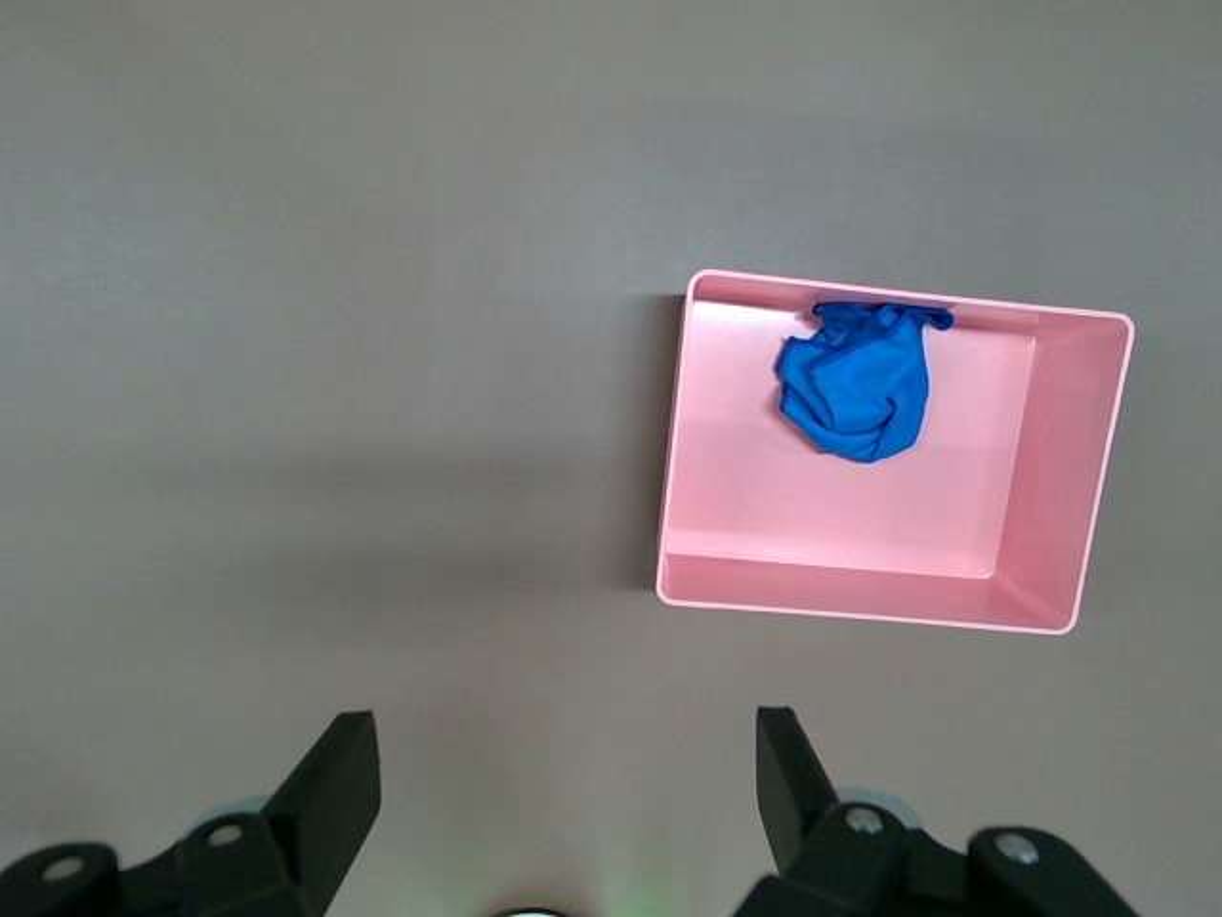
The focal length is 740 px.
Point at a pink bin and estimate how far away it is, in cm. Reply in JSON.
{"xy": [965, 530], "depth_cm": 64.5}
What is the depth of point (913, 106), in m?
0.589
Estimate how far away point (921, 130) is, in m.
0.592
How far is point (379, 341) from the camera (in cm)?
60.5
